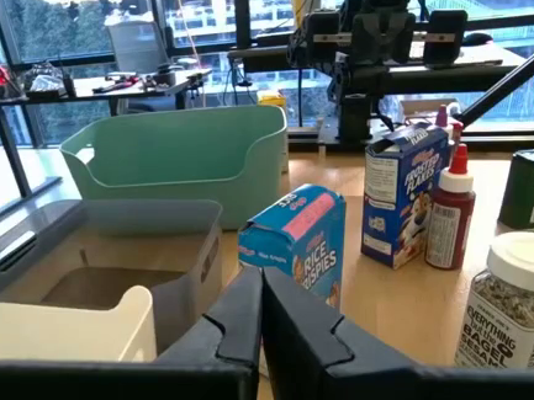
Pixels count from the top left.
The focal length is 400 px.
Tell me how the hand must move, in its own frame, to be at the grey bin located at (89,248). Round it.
6 inches to the left, 5 inches down, 12 inches forward
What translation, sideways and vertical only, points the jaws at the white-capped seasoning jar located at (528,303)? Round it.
6 inches to the right, 2 inches down
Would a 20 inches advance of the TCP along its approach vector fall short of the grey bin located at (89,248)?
No
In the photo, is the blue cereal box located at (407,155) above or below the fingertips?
Above
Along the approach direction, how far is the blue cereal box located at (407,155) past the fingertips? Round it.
10 inches
